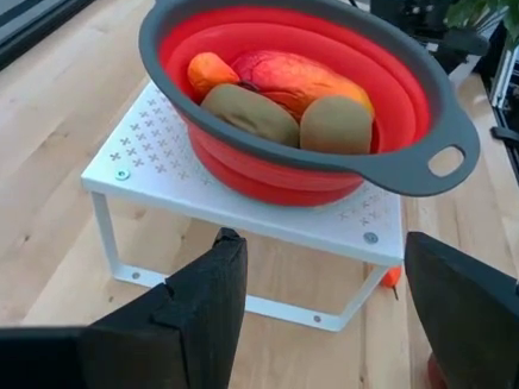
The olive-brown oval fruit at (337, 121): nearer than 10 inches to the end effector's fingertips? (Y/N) Y.
